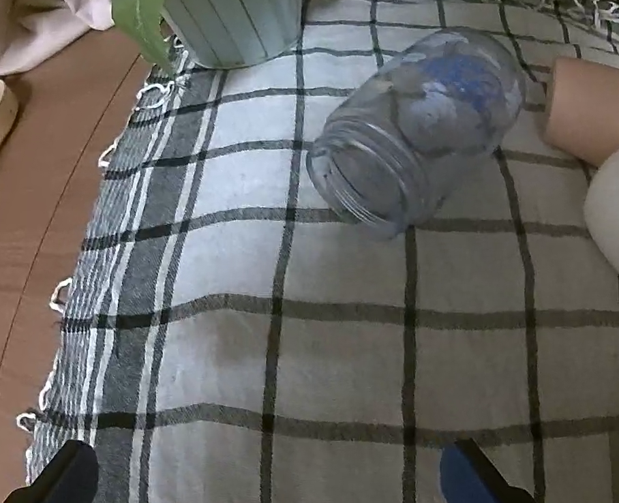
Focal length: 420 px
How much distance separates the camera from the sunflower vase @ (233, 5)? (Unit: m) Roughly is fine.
0.25
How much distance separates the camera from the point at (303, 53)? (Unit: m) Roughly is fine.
0.30
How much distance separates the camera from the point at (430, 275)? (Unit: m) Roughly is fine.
0.19
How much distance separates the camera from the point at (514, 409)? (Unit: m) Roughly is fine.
0.16
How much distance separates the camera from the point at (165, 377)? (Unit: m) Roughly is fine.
0.18
